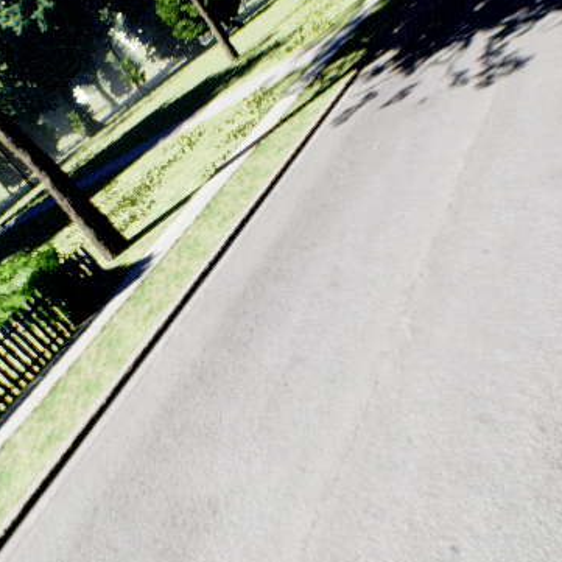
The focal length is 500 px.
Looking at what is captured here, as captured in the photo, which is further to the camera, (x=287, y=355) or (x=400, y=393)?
(x=287, y=355)

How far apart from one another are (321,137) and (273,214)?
283 centimetres

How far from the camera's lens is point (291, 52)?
22846 mm

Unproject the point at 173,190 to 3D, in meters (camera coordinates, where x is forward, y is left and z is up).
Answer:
(15.62, 3.52, 2.94)

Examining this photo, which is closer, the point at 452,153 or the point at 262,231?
the point at 452,153

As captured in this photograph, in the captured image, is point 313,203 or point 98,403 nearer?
point 98,403

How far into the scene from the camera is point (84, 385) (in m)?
8.20

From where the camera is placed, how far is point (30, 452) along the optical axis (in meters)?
7.50

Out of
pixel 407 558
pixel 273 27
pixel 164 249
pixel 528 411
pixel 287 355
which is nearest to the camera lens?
pixel 407 558

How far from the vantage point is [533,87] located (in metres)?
7.48

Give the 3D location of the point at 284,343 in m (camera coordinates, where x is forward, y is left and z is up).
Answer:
(6.19, 0.00, -0.74)

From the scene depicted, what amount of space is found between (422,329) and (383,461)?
1415mm

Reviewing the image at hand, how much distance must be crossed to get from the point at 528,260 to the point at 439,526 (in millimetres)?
2624

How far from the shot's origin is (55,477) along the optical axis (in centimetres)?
681

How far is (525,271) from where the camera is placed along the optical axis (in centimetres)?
495

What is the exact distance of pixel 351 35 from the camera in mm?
17350

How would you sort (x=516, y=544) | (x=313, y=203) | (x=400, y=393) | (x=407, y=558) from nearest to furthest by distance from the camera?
(x=516, y=544)
(x=407, y=558)
(x=400, y=393)
(x=313, y=203)

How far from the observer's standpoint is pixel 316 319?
20.3 feet

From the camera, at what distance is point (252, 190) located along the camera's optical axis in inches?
425

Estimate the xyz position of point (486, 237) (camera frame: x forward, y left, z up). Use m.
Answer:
(5.60, -2.14, 0.48)

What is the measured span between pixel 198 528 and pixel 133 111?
68.8 meters

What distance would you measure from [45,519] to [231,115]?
1660 cm

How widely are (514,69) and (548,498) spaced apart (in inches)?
279
